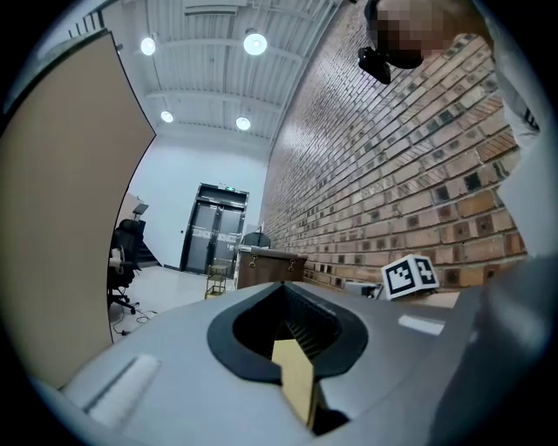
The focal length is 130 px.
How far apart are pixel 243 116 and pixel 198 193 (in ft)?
11.575

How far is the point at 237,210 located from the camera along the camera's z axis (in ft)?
15.475

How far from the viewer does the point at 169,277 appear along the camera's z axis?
269.7cm

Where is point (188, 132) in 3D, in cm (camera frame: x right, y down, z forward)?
(-395.9, -383.3, 444.3)

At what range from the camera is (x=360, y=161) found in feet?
1.955

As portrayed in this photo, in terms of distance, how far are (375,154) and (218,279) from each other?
2.882 meters

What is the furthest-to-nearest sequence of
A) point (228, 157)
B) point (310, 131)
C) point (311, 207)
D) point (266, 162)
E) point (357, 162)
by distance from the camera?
1. point (266, 162)
2. point (228, 157)
3. point (310, 131)
4. point (311, 207)
5. point (357, 162)

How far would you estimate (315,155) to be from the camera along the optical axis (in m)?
1.144

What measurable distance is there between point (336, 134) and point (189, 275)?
476.4cm

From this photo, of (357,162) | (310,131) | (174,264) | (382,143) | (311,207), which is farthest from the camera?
(174,264)

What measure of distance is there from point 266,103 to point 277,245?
4997mm

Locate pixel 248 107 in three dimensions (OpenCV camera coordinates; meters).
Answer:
(-1.164, -4.208, 3.940)

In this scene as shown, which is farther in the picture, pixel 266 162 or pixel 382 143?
pixel 266 162

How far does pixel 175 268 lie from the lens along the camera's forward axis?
139.97 inches

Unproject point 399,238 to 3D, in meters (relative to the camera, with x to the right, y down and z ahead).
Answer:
(0.418, 0.063, 0.360)

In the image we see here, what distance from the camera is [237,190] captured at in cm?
477.4

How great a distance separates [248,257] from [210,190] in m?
4.702

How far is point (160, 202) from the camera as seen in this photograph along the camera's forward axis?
3.745 meters

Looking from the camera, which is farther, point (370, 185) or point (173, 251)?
point (173, 251)

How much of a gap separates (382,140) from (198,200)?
514.5cm

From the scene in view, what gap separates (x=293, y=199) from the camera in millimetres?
1527

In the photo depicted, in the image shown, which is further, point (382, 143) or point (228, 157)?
point (228, 157)

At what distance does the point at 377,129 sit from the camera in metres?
0.478
